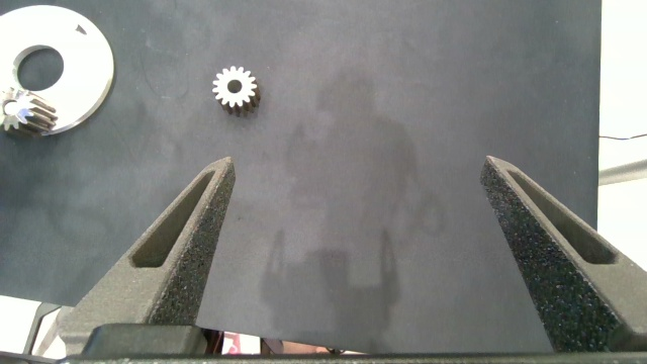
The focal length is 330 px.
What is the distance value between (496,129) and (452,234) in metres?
0.124

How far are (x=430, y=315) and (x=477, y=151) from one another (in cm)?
17.6

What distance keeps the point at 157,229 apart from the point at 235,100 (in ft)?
0.817

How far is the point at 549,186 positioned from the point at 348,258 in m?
0.227

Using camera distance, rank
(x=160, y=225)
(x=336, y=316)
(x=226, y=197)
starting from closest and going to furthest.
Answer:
(x=160, y=225) → (x=226, y=197) → (x=336, y=316)

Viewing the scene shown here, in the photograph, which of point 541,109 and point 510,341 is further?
point 541,109

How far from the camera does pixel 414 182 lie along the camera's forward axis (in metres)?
0.338

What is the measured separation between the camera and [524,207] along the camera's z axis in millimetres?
96

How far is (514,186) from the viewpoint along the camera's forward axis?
0.104 metres

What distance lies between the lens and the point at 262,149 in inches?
13.22

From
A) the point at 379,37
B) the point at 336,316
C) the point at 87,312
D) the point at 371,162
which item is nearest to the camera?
the point at 87,312

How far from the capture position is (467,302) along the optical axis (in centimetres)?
32.1

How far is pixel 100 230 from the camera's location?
315 millimetres

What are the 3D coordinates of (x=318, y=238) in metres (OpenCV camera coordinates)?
(-0.009, 0.055, 0.324)

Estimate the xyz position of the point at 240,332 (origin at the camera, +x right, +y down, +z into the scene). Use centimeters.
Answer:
(-8.2, 14.0, 30.6)

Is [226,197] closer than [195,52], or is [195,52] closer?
[226,197]

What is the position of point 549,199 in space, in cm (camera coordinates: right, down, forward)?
(6.7, 0.5, 9.8)

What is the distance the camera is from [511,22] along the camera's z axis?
1.227 feet

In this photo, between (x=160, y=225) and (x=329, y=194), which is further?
(x=329, y=194)

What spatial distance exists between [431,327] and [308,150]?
211 mm

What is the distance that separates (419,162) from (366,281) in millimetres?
133

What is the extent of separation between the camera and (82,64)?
0.336m

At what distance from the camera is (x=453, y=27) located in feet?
1.211
